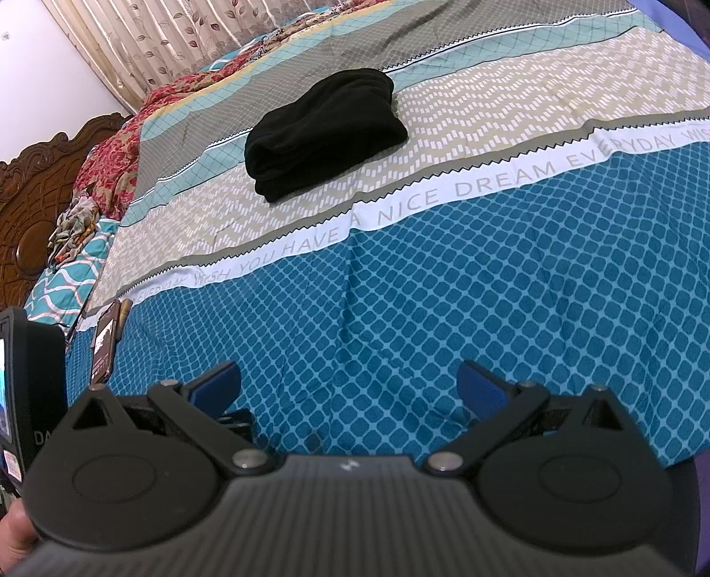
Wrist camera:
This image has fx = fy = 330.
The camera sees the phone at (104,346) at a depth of 16.1 in.
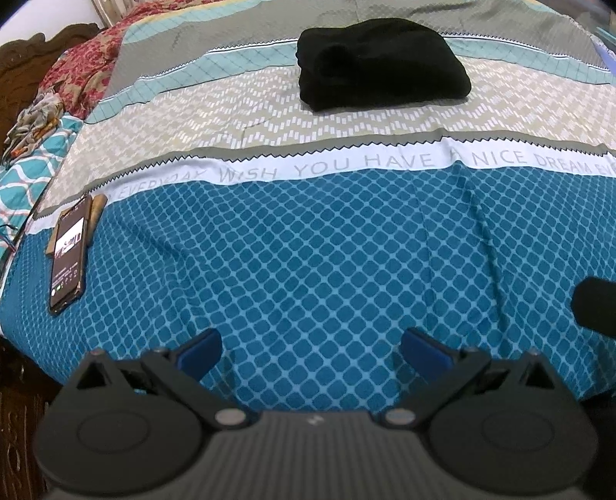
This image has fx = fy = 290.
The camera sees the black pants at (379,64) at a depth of 10.2 in.
